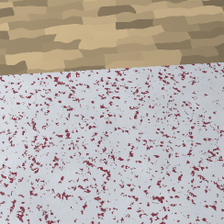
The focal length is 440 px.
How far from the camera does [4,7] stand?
338 millimetres

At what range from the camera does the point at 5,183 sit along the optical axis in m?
0.250

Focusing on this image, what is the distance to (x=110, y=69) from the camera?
31.0cm

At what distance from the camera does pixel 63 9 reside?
1.122ft

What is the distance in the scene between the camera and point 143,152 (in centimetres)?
27.2
